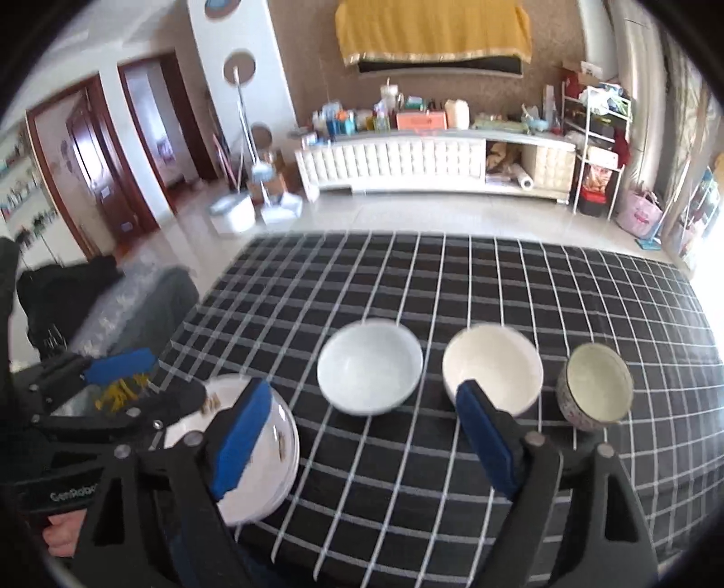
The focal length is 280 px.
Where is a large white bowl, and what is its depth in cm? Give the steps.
Location: (370, 362)
Edge pixels: (317, 367), (422, 367)
Apparent size = 422 - 317 = 105 px
Real size ≈ 11.6 cm
Depth = focal length * real size / apparent size = 280 * 11.6 / 105 = 30.9 cm
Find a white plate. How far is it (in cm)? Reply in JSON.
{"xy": [267, 478], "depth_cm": 25.4}
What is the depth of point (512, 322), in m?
0.363
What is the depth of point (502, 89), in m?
1.183
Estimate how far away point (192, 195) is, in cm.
282.9
